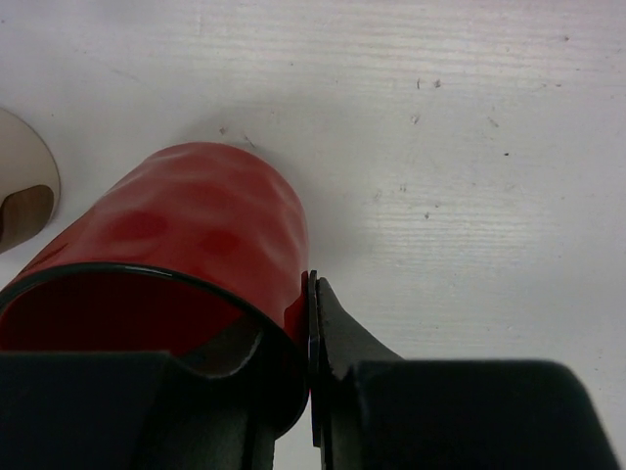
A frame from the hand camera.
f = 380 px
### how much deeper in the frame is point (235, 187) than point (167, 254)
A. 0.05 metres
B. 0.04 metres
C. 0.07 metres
B. 0.04 metres

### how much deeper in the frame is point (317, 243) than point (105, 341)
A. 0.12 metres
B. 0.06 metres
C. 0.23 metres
B. 0.06 metres

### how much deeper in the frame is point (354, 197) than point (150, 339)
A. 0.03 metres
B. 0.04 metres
B. 0.04 metres

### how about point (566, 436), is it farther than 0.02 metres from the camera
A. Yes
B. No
A. Yes

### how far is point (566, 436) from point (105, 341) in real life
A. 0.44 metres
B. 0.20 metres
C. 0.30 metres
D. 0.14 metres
D. 0.14 metres

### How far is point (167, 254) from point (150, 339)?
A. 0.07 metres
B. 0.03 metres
A. 0.07 metres

